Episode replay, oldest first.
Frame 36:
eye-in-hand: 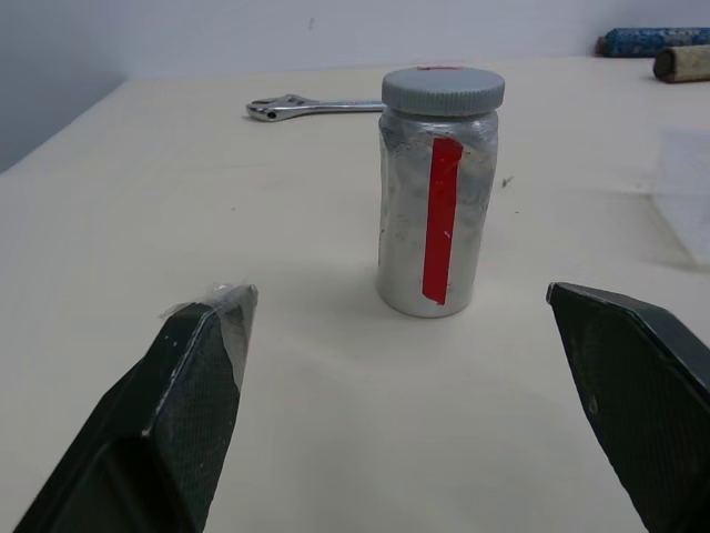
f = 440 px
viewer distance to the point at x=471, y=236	194mm
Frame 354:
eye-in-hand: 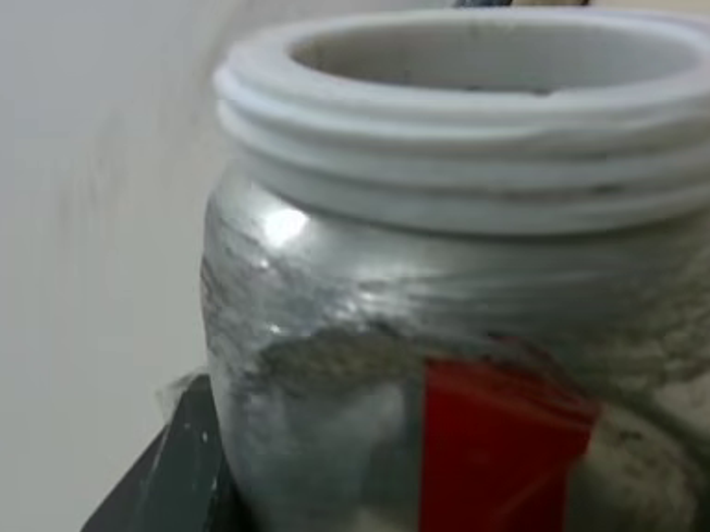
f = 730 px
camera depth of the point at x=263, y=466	60mm
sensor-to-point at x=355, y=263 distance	55mm
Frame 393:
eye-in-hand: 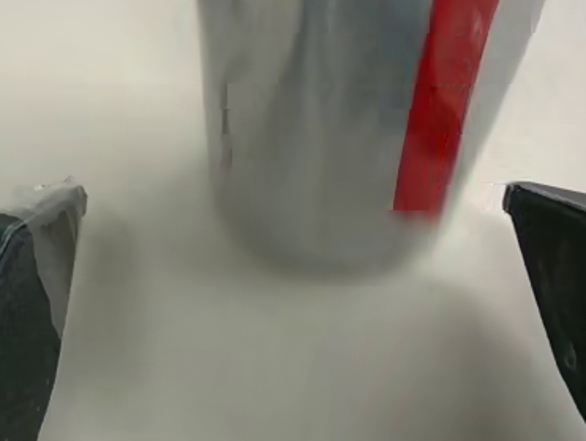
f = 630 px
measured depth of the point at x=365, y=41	67mm
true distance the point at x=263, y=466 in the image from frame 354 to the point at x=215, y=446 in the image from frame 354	10mm
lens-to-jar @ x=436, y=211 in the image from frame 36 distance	183mm
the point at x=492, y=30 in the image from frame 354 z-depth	72mm
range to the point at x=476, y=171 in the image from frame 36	177mm
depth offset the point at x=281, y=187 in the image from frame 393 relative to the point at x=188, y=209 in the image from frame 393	-27mm
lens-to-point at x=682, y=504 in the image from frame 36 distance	61mm
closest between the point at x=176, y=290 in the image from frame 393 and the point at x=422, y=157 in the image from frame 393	the point at x=422, y=157 in the image from frame 393
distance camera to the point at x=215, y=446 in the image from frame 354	67mm
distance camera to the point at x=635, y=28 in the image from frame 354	69mm
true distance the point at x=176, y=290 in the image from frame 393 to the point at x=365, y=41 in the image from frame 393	57mm
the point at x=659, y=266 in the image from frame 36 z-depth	234mm
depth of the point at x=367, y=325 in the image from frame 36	204mm
